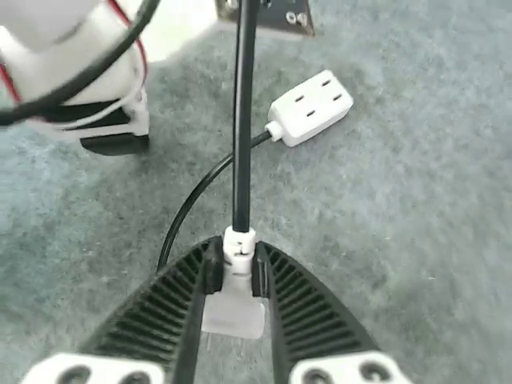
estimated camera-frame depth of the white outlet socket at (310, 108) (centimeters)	22.4
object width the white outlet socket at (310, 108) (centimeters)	3.2
